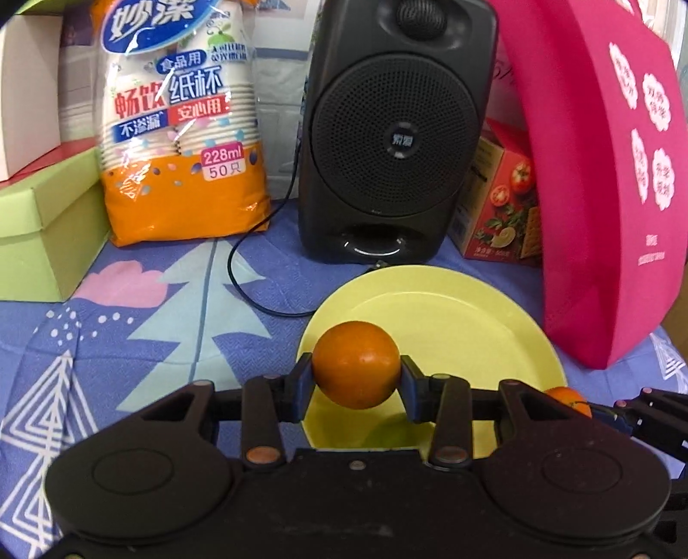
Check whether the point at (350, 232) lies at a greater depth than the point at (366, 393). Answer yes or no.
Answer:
Yes
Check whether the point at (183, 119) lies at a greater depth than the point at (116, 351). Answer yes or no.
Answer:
Yes
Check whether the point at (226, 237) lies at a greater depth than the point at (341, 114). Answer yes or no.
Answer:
Yes
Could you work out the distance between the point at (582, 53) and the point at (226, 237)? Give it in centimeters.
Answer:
32.6 cm
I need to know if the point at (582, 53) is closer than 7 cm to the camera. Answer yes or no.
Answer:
No
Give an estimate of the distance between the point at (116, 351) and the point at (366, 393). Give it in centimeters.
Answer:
16.1 cm
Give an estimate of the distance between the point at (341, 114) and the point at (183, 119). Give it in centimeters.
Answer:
11.8 cm
